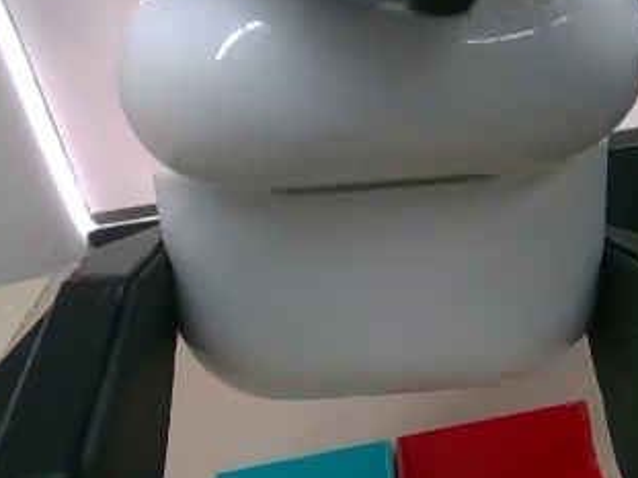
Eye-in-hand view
the surface at (31,113) → the white case at (386,208) length (inches):
36.4
